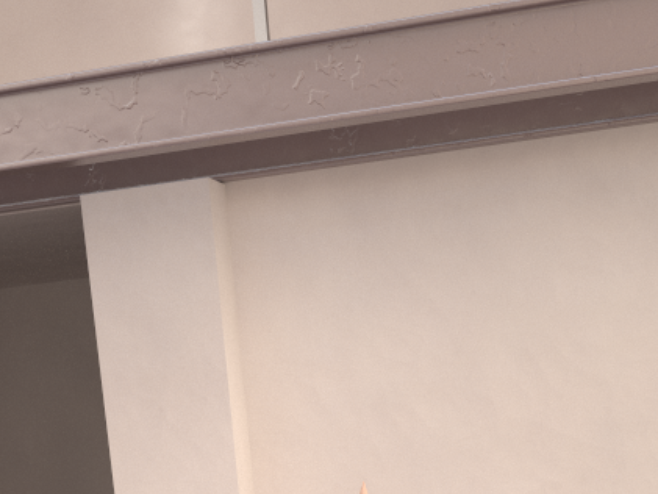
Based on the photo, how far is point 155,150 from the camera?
12.7 feet

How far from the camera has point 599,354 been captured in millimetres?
4300

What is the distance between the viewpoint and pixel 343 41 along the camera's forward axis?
3.78m

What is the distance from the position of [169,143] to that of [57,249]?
2.10 m

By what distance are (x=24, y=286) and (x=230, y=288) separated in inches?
118

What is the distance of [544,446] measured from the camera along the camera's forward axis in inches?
170

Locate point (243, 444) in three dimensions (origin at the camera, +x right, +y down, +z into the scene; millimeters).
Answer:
(-261, 583, 4403)

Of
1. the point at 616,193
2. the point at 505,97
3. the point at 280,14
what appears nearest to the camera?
the point at 505,97

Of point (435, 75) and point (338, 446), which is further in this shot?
point (338, 446)

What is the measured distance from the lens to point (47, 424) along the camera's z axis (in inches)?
282

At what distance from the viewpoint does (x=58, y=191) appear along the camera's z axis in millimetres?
4637

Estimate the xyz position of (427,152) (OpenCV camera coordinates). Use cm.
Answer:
(28, -25, 440)

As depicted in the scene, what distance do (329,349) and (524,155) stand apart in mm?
777

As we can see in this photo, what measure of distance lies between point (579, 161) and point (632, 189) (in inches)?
6.7

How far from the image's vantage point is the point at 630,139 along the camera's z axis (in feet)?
14.2

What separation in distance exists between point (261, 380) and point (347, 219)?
1.76 ft

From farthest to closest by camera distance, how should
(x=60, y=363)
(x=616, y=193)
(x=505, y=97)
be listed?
(x=60, y=363), (x=616, y=193), (x=505, y=97)

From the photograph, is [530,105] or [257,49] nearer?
[257,49]

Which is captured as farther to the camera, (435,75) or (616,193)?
(616,193)

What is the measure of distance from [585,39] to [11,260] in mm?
3047

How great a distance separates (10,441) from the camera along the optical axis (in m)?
7.19

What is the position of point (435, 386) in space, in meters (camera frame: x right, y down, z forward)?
(0.32, 0.41, 4.38)

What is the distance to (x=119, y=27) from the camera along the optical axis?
21.6ft
